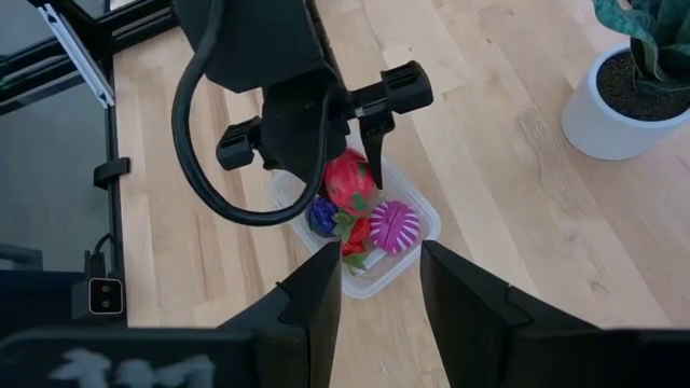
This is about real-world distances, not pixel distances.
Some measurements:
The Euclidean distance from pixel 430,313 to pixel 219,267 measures 0.382 meters.
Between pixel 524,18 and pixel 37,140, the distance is 0.763 meters.
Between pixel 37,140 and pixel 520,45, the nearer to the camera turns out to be pixel 520,45.
